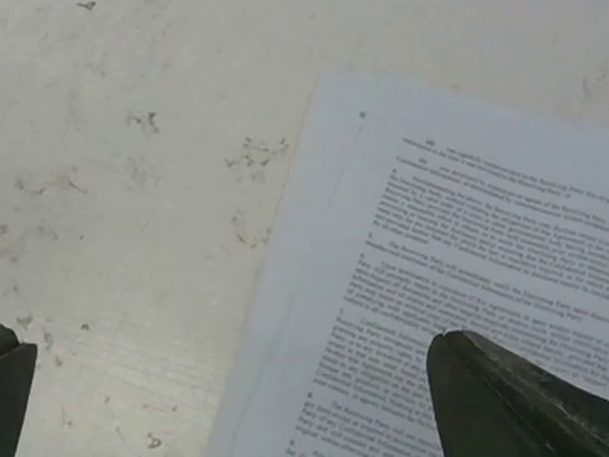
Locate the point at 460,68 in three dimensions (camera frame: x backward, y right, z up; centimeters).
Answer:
(-46.1, 9.4, 9.7)

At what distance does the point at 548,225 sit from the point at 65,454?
287 millimetres

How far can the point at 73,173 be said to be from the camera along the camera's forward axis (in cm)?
41.4

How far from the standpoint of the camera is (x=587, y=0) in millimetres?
488

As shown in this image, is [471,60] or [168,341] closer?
[168,341]

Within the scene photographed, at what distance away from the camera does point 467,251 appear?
413 mm

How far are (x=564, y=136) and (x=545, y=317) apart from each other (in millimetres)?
114

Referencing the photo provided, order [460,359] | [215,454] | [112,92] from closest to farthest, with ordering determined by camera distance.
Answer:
[460,359]
[215,454]
[112,92]

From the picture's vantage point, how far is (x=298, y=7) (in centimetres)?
47.1

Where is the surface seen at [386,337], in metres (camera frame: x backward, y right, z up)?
(-0.389, 0.042, -0.057)

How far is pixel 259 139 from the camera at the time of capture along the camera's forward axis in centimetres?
43.1

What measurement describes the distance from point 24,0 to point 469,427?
0.432 meters

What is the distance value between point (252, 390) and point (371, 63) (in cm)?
21.3

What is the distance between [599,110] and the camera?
0.455 m

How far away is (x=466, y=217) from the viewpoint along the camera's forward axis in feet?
1.381

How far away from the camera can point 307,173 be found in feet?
1.388

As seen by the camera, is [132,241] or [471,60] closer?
[132,241]

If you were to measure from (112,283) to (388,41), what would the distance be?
0.740 feet

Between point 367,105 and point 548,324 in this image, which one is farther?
point 367,105

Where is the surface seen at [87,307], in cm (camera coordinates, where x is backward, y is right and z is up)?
(-38.3, -11.6, -4.2)

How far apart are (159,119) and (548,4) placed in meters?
0.259

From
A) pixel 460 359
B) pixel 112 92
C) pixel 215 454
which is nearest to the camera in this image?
pixel 460 359

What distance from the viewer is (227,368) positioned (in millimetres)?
376
